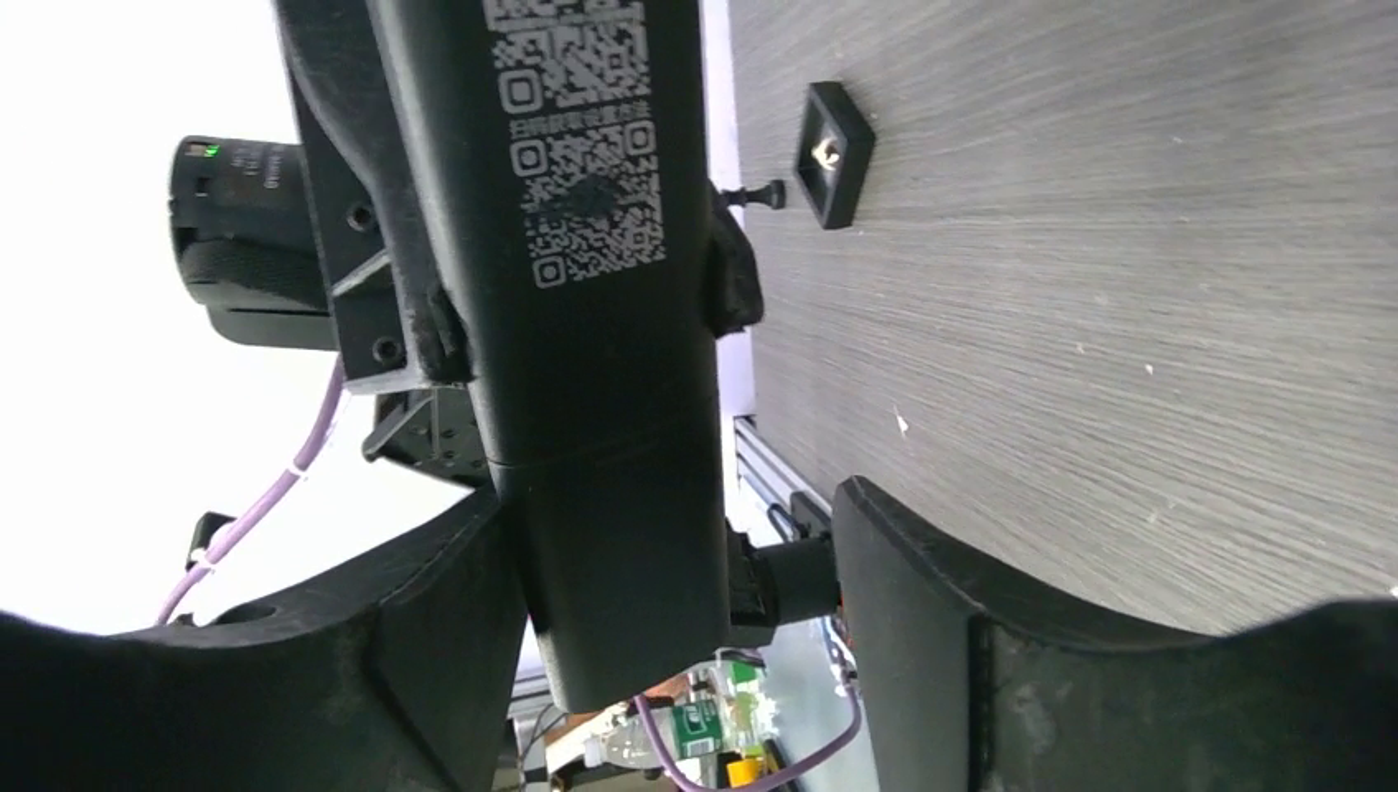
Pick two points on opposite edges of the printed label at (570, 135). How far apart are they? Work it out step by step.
True span ≈ 1.8 cm
Edge pixels: (511, 145), (652, 122)
Span in the image = √((652 - 511)² + (145 - 122)²) = 143 px
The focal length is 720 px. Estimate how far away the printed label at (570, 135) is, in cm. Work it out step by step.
Depth = focal length × true span / span in the image = 720 × 1.8 / 143 = 9.1 cm
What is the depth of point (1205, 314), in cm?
23.0
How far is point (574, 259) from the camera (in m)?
0.10
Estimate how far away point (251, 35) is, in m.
0.65
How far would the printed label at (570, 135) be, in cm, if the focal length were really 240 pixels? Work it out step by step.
Depth = focal length × true span / span in the image = 240 × 1.8 / 143 = 3.0 cm
